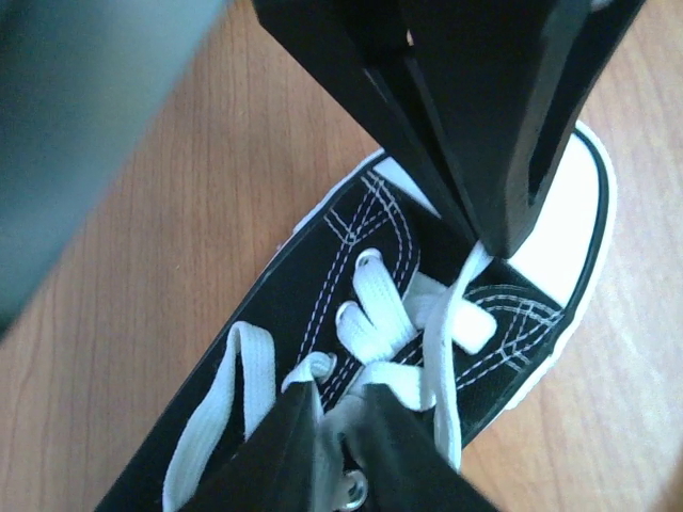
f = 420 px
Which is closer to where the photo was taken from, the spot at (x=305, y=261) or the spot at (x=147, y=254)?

The spot at (x=305, y=261) sits closer.

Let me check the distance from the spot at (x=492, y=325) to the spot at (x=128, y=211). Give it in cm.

Approximately 16.3 cm.

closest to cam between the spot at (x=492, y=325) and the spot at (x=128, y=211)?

The nearer one is the spot at (x=492, y=325).

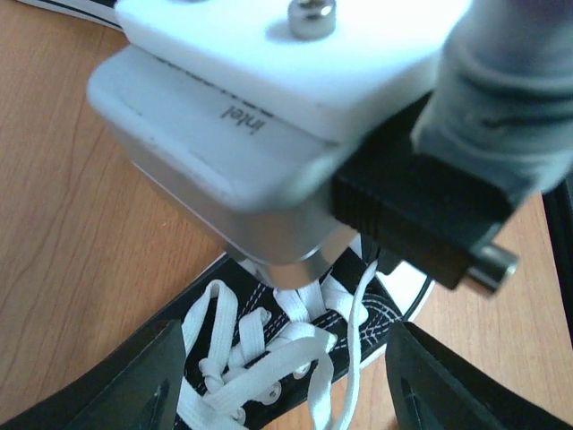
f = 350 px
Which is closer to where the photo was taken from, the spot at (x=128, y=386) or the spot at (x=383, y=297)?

The spot at (x=128, y=386) sits closer.

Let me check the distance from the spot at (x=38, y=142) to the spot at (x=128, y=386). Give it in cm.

Approximately 21.8 cm.

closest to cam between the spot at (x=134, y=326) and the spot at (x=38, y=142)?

The nearer one is the spot at (x=134, y=326).

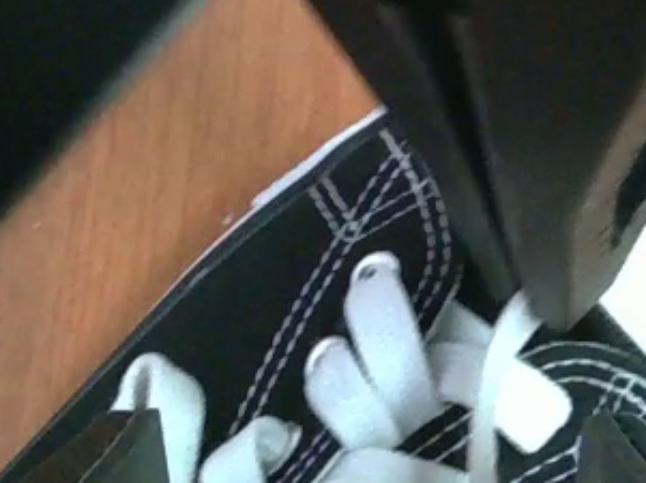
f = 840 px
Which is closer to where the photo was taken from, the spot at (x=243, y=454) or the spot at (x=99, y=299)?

The spot at (x=243, y=454) sits closer.

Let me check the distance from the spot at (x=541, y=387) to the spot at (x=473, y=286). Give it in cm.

Approximately 2.1 cm.

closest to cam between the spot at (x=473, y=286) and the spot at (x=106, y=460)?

The nearer one is the spot at (x=106, y=460).

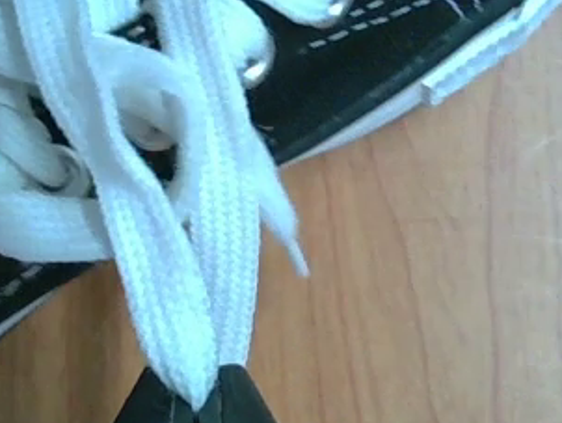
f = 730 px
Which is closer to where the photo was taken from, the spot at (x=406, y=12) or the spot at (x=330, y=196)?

The spot at (x=406, y=12) sits closer.

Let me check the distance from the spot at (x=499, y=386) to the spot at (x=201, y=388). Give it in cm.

Approximately 8.5 cm.

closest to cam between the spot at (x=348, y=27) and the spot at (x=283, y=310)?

The nearer one is the spot at (x=348, y=27).

